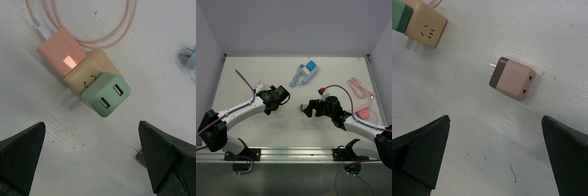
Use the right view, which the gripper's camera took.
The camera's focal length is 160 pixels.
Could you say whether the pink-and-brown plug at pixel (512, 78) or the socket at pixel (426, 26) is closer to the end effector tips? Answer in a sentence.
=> The pink-and-brown plug sits closer.
